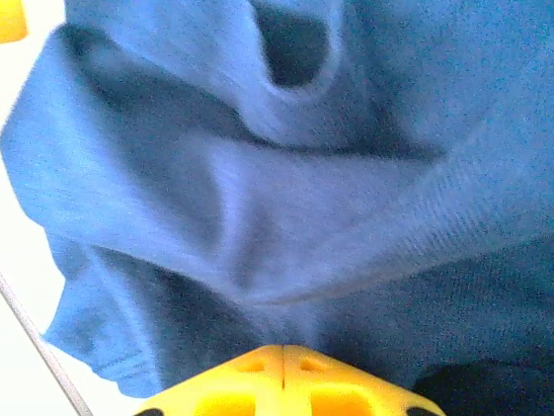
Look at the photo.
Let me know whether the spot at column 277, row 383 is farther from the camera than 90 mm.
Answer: nope
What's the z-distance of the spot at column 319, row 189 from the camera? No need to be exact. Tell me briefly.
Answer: Maybe 75 mm.
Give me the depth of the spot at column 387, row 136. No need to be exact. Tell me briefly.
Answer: Approximately 81 mm.
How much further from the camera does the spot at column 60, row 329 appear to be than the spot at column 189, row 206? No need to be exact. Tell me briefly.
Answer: Something like 46 mm.
